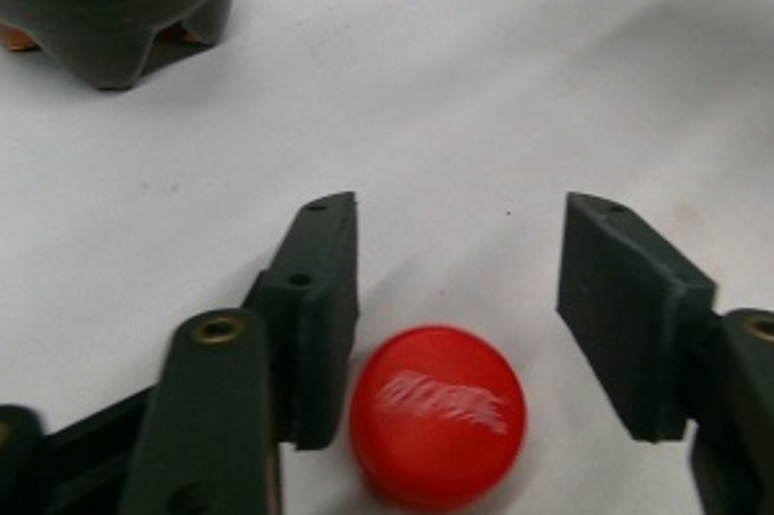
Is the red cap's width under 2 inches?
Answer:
yes
